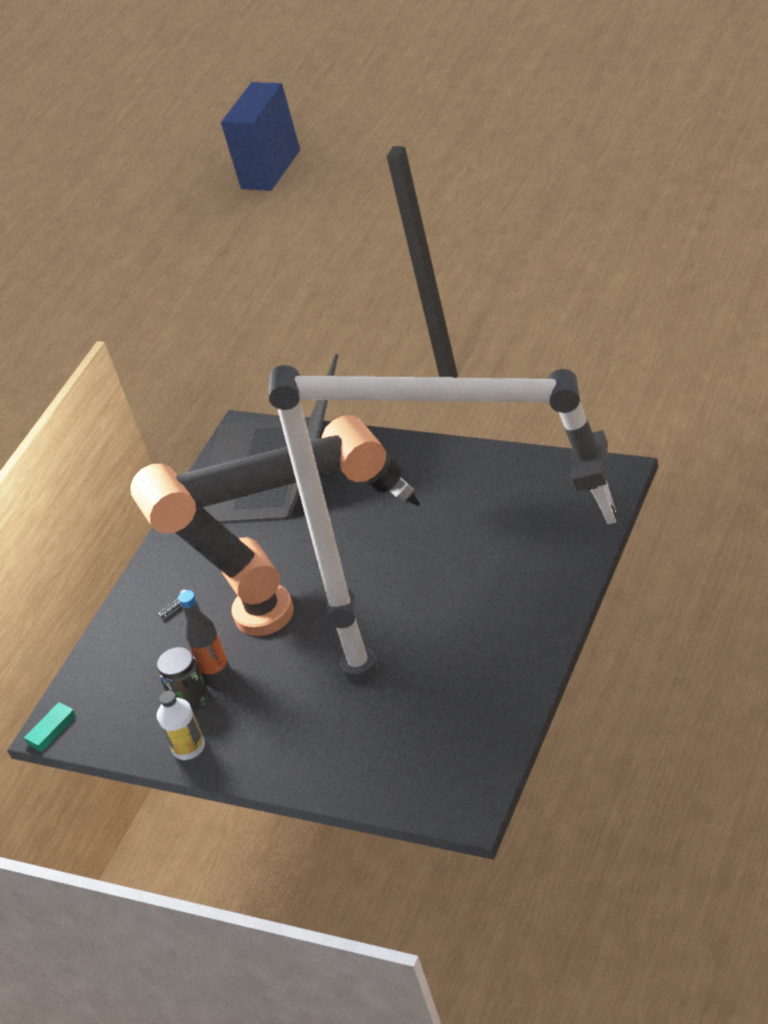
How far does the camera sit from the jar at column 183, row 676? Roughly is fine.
3.6 meters

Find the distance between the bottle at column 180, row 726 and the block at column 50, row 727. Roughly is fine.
0.3 meters

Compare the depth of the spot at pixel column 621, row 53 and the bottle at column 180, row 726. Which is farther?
The spot at pixel column 621, row 53

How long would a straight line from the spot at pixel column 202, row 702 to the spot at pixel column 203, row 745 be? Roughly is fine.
0.1 meters

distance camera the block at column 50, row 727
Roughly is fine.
3.7 meters

